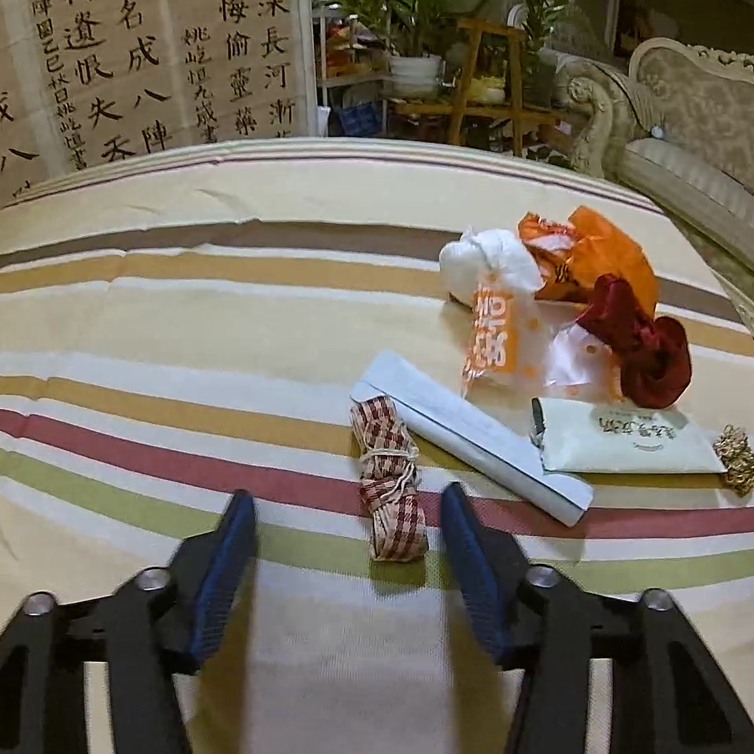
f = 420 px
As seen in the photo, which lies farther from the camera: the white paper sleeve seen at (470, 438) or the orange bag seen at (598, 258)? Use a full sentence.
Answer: Of the white paper sleeve seen at (470, 438) and the orange bag seen at (598, 258), the one farther from the camera is the orange bag.
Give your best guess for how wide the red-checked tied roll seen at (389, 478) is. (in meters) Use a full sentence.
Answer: Width-wise, the red-checked tied roll seen at (389, 478) comes in at 0.018 meters.
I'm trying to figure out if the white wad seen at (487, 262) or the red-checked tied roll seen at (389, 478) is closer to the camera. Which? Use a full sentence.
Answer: When the white wad seen at (487, 262) and the red-checked tied roll seen at (389, 478) are compared by distance to the camera, the closer is the red-checked tied roll.
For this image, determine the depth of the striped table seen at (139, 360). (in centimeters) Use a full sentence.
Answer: The camera is separated from the striped table seen at (139, 360) by 17.2 centimeters.
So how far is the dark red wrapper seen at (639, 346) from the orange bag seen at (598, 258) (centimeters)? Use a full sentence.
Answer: The orange bag seen at (598, 258) lies at a distance from the dark red wrapper seen at (639, 346) of about 4.9 centimeters.
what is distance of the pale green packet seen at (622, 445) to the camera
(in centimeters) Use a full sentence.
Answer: The depth of the pale green packet seen at (622, 445) is 12.3 centimeters.
